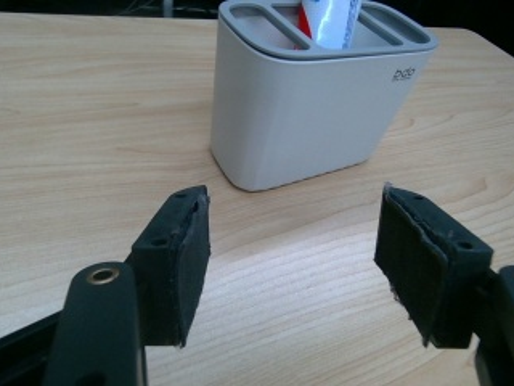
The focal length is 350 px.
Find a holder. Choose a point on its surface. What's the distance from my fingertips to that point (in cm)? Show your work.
Where the fingertips would meet: pixel (290, 216), depth ≈ 11.4 cm
Holder: pixel (314, 97), depth ≈ 21.1 cm
Forward = object depth − fingertip depth = 21.1 − 11.4 = 9.7 cm
Right of the fingertips ≈ 2.3 cm
Down from the fingertips ≈ -6.6 cm
Total distance = √(forward² + right² + down²) = √(9.7² + 2.3² + (-6.6)²) = 12.0 cm
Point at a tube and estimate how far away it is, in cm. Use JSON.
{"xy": [328, 23], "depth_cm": 23.3}
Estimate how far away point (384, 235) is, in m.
0.10
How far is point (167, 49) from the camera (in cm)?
38.5
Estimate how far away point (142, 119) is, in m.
0.30
